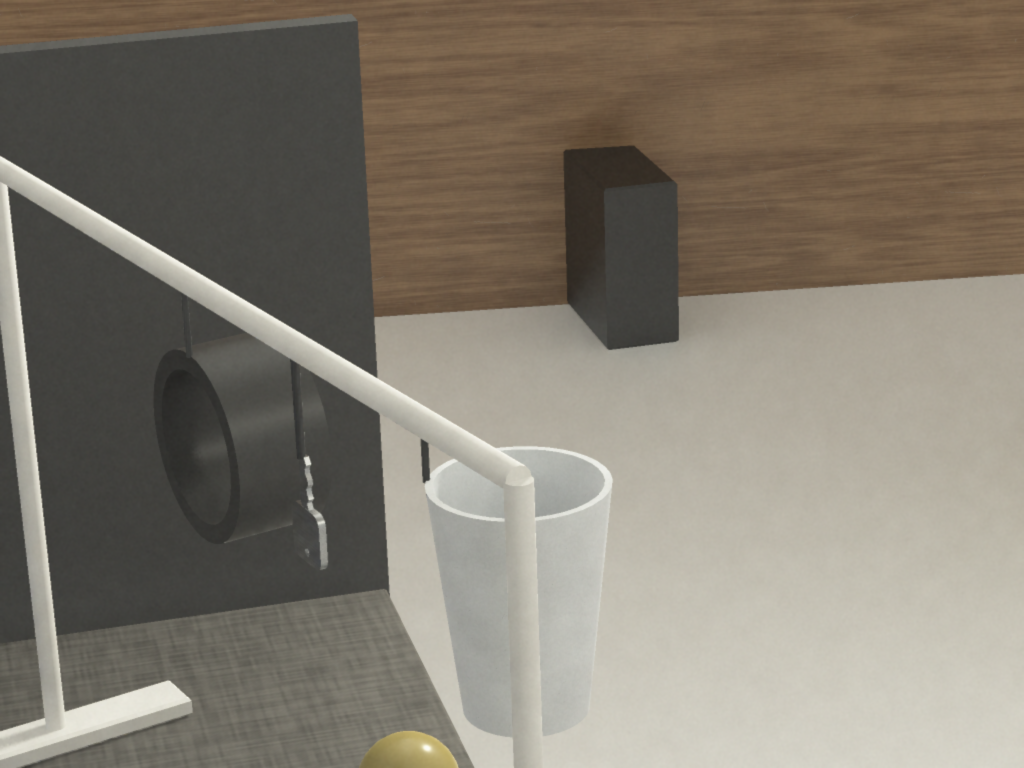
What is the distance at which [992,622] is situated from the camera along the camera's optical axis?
308.3 centimetres

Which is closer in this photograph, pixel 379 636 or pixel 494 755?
pixel 379 636

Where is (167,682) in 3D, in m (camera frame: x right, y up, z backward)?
(-0.207, -0.179, -1.546)

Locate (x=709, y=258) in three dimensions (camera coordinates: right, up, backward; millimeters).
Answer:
(322, 204, -4187)

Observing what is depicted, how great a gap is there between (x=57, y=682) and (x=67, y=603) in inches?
7.82

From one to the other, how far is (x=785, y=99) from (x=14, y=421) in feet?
9.226

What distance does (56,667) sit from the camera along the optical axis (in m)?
1.482

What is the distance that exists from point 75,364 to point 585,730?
1.357 meters

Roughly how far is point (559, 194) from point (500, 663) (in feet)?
10.283

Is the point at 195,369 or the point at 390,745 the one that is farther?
the point at 390,745

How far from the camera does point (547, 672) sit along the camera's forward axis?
101.7 cm

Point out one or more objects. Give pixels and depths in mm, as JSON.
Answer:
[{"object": "cup", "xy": [558, 581], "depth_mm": 1000}, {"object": "key", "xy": [309, 523], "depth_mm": 1128}]

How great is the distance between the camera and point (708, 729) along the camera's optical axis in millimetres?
2863

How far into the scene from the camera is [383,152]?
13.338ft

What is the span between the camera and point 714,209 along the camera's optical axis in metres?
4.158

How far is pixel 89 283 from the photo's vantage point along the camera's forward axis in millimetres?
1608

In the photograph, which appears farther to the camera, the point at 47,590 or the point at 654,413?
the point at 654,413

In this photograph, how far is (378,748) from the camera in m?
1.381
